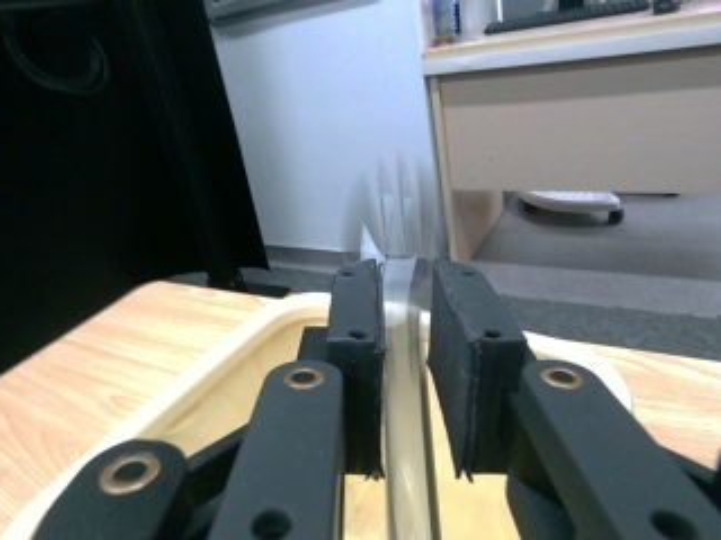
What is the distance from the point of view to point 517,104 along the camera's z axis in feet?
4.32

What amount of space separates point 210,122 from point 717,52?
134.4cm

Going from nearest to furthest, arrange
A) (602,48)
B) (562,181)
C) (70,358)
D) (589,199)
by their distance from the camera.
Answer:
(70,358)
(602,48)
(562,181)
(589,199)

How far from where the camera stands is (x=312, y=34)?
1.51 meters

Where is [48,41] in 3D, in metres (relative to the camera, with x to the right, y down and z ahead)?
(-0.830, -0.609, 1.299)

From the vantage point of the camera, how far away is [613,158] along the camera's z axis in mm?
1265

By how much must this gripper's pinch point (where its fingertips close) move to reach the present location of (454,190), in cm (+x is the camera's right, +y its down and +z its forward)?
(28.5, -25.9, 143.1)

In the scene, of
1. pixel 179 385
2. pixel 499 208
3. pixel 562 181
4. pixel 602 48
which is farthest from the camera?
pixel 499 208

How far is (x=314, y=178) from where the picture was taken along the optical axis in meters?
1.78

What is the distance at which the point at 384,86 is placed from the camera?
4.851 feet

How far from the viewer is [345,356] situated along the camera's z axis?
76mm

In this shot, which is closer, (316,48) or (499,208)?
(316,48)

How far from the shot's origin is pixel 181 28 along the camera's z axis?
1.42 metres

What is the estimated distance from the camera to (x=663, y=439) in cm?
30.2

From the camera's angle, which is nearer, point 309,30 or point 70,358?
point 70,358

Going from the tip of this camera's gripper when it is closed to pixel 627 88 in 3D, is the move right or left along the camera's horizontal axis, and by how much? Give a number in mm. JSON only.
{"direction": "right", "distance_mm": 637}

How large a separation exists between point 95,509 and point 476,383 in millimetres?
52

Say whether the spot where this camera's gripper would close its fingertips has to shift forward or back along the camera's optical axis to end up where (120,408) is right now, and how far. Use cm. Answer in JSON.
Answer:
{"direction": "forward", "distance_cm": 31.8}

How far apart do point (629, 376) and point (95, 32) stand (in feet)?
5.26

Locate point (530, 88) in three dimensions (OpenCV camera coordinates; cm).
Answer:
(44.8, -47.8, 128.2)

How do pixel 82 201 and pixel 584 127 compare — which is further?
pixel 82 201

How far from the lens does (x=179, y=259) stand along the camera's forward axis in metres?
1.72

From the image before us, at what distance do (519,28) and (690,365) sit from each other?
1356 millimetres

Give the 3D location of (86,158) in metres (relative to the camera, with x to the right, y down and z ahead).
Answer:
(-0.791, -0.323, 1.414)

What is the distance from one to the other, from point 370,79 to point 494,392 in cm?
153.5

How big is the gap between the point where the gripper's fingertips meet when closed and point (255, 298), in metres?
0.47

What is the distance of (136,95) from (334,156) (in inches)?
25.47
